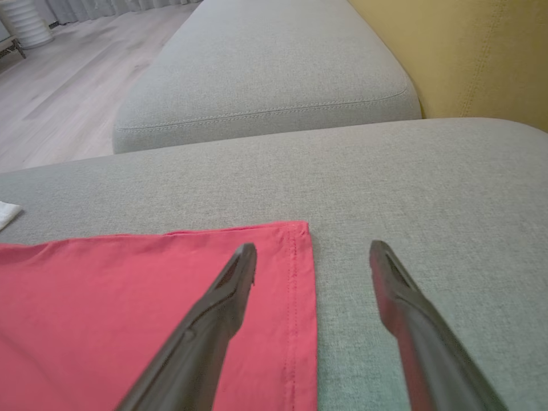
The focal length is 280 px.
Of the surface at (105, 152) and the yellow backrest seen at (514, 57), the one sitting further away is the surface at (105, 152).
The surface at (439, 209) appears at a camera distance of 8.4 in.
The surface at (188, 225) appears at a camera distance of 9.3 in.
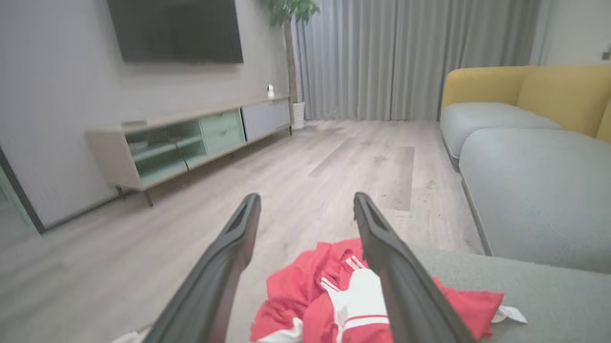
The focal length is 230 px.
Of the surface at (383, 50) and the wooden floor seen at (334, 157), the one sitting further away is the surface at (383, 50).
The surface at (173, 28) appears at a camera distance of 67.5 in.
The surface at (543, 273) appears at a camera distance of 14.3 in.
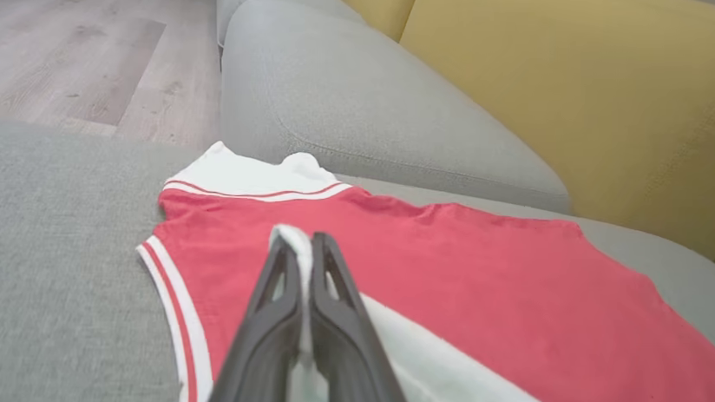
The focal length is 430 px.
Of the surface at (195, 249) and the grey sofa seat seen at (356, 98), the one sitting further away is the grey sofa seat seen at (356, 98).
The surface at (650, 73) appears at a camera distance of 29.5 in.
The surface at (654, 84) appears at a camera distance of 29.1 in.
